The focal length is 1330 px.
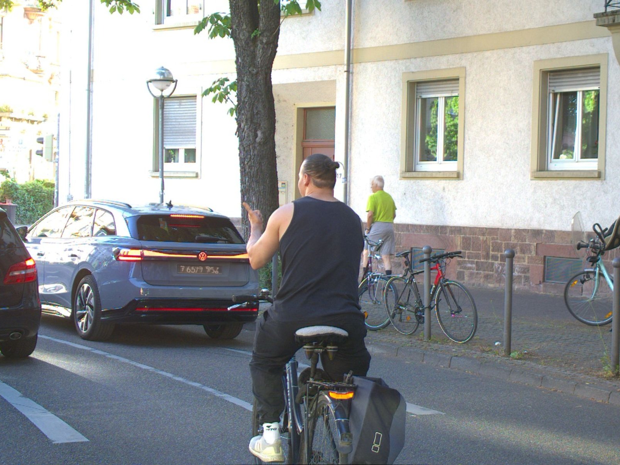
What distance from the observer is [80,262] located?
1473 cm

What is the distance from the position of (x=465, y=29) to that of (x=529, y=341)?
8.70 meters

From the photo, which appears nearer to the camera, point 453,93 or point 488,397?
point 488,397

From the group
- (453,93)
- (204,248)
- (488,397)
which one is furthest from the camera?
(453,93)

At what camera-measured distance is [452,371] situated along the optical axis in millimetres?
12950

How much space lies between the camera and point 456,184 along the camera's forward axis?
21.9 m

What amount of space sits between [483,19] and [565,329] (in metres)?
7.61

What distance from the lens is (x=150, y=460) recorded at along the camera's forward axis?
788 centimetres

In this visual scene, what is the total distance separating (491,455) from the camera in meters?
8.32

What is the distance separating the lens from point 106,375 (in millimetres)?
11526

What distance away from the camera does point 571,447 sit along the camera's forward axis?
8638 millimetres

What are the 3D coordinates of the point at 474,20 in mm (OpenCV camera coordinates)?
(2677, -3424, 21546)

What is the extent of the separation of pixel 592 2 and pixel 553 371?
8887 millimetres

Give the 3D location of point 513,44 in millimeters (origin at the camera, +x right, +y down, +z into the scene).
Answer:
(3202, -2930, 20831)

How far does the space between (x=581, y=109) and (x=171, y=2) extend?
10.2m

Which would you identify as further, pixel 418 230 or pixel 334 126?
pixel 334 126

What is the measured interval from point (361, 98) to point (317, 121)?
7.10 feet

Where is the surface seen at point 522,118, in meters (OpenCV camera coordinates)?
(3.31, -1.76, 20.64)

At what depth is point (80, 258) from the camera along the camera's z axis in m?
14.9

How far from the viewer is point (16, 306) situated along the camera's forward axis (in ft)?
39.0

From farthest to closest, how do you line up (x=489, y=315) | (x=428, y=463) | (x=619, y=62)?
1. (x=619, y=62)
2. (x=489, y=315)
3. (x=428, y=463)

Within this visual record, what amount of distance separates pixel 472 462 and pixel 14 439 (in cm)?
293

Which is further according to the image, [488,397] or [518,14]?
[518,14]
